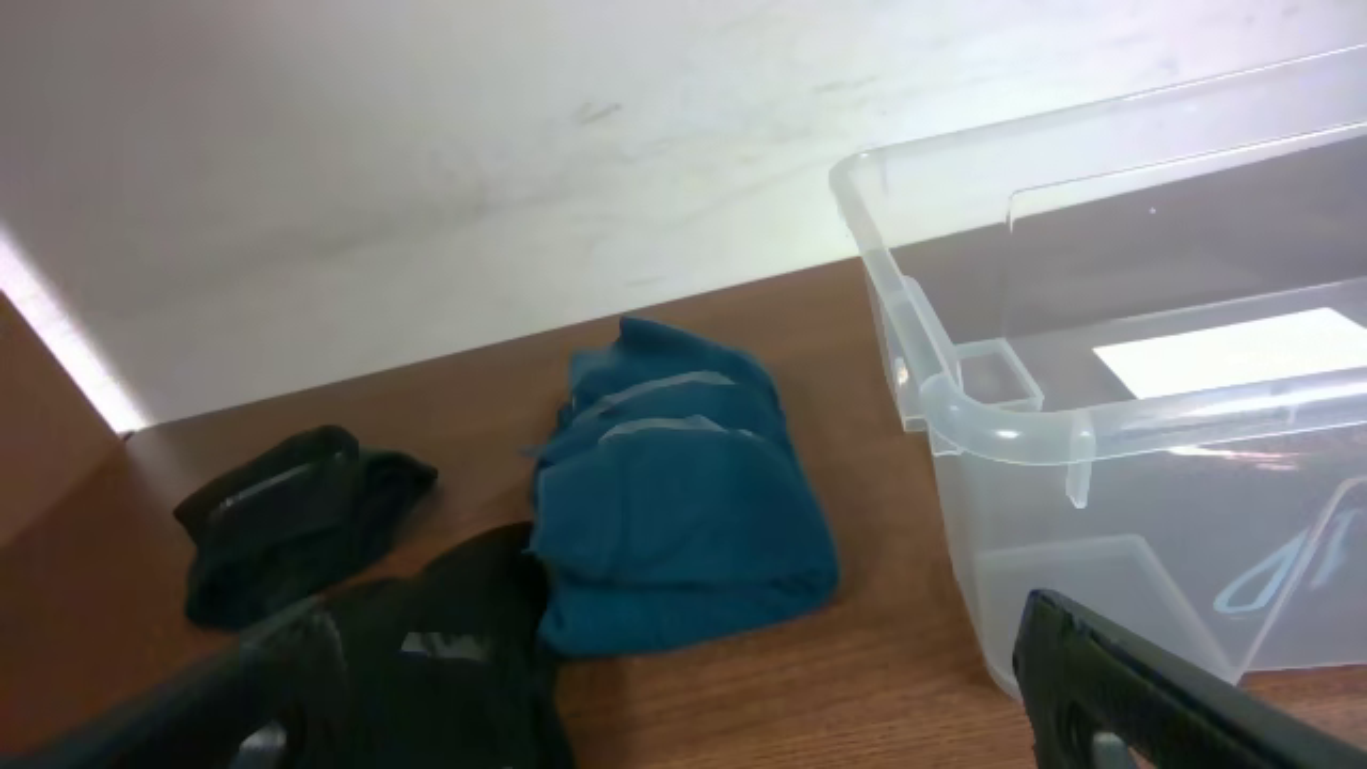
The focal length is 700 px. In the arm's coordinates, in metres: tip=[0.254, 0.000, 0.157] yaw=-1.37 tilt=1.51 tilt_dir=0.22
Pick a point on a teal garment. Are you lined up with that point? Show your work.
Teal garment: at (673, 513)
Where the gripper would land if it went straight down: below the image
Gap right in the image ≈ -0.030 m
Gap up in the image ≈ 0.148 m
Image right, in the arm's axes = (cos(yaw), sin(yaw)) = (cos(-1.37), sin(-1.37)) = (0.199, -0.980)
Image up, in the arm's axes = (-sin(yaw), cos(yaw)) = (0.980, 0.199)
Move = gap right * image right + gap up * image up = -0.030 * (0.199, -0.980) + 0.148 * (0.980, 0.199) = (0.139, 0.059) m
Goal = tip + move = (0.254, 0.000) + (0.139, 0.059) = (0.393, 0.059) m
Length of the move = sqrt(0.139^2 + 0.059^2) = 0.151 m
Lined up (within 0.02 m)? 0.151 >= 0.02, so no
